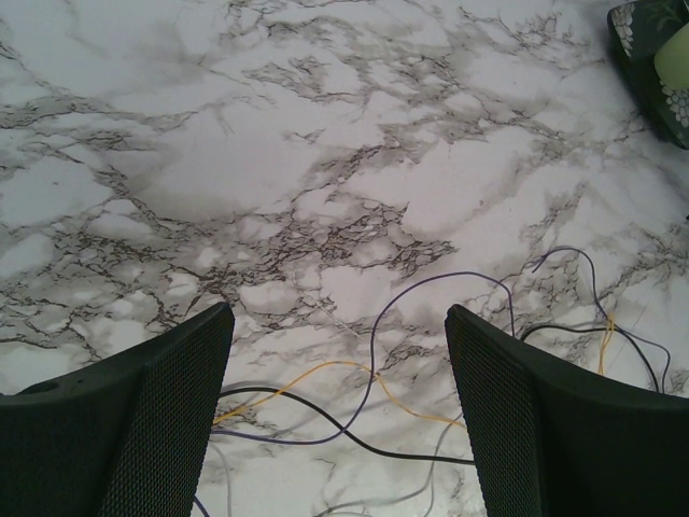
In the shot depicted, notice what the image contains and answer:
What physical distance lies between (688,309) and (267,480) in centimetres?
47.5

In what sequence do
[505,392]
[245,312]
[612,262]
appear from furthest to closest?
[612,262] > [245,312] > [505,392]

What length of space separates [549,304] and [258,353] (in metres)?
0.265

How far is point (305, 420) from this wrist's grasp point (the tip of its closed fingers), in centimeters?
15.3

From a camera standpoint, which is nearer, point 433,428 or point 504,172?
point 433,428

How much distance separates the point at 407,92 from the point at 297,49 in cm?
10.3

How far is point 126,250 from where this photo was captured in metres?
0.257

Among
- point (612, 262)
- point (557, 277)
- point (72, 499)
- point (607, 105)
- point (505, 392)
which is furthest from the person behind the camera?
point (607, 105)

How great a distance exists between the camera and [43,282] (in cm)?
23.7

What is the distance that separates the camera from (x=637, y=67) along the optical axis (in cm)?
51.4

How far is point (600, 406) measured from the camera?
0.061 metres

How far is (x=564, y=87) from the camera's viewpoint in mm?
466

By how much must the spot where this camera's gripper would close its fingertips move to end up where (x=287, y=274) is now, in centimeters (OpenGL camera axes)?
(-3.3, 0.8, -14.4)

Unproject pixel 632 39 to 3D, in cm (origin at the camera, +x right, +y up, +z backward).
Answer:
(36.6, 28.0, -53.0)

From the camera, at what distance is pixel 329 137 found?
0.333 meters

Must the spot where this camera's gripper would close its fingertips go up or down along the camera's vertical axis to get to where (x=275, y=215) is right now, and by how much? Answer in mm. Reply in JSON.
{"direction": "up", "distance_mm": 49}

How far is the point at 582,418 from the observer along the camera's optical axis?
2.53 inches

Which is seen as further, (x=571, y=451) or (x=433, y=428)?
(x=433, y=428)

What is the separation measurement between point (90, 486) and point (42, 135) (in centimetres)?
26.1

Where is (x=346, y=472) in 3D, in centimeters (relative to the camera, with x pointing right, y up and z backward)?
(0.1, -14.0, -27.7)

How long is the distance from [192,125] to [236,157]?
3.7 cm

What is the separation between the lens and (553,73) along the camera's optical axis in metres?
0.466

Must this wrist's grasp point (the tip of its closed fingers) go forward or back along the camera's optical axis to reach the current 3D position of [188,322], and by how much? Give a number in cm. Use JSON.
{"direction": "back", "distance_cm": 2.4}

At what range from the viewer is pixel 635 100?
516mm

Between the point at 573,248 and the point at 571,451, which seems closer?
the point at 571,451

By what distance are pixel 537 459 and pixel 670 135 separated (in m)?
0.567

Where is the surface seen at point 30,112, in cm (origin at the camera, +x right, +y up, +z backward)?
(-19.1, 9.0, -25.4)
